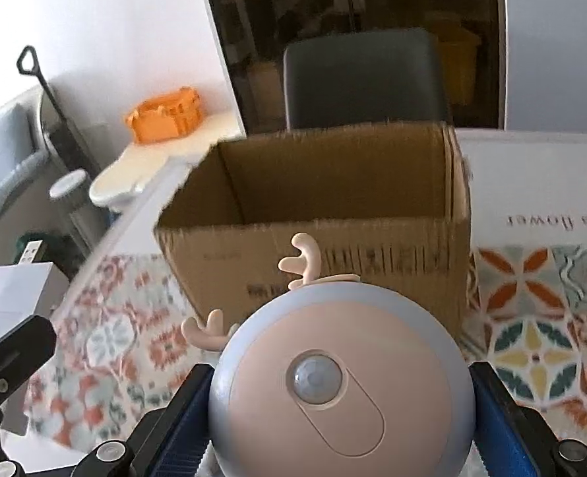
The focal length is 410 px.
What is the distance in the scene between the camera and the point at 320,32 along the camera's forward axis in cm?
119.6

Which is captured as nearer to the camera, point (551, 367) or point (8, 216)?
point (551, 367)

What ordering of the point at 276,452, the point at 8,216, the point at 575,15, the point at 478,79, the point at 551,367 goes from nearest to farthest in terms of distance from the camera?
the point at 276,452 → the point at 551,367 → the point at 575,15 → the point at 478,79 → the point at 8,216

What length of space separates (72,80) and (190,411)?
219.7 centimetres

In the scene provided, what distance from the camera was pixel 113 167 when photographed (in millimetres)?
1553

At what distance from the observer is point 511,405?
79mm

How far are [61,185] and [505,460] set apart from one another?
1786 mm

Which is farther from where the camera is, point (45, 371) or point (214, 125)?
point (214, 125)

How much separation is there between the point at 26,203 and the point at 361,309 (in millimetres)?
2122

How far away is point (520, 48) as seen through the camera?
86.5cm

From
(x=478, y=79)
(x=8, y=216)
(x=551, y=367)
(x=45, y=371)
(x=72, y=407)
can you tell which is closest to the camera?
(x=551, y=367)

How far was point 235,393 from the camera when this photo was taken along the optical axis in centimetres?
9.0

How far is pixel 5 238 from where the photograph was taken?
1.595 meters

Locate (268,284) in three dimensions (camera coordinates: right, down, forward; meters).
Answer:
(-0.019, 0.035, 0.306)

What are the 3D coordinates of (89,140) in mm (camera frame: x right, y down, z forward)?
(-1123, -543, 1981)

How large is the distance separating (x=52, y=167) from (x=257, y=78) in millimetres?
1281

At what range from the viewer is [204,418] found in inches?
3.79

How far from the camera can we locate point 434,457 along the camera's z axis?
0.259 feet

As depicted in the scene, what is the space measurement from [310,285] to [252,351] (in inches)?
0.91

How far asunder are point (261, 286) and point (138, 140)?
1.560 meters

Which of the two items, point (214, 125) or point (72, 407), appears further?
point (214, 125)

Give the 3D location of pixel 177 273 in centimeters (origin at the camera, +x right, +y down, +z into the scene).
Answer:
(-9.5, 2.8, 32.4)

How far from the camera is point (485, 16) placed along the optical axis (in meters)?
1.013
